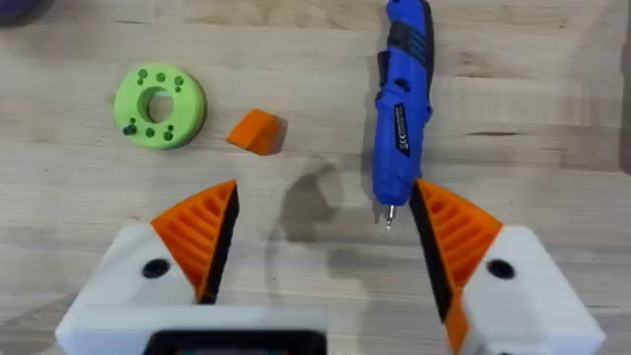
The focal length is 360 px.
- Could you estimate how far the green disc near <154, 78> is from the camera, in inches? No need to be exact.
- 14 in.
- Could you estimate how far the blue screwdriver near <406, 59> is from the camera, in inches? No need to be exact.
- 13 in.
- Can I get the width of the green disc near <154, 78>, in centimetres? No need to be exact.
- 9 cm.
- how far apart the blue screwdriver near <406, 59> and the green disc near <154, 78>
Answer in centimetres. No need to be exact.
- 25 cm.
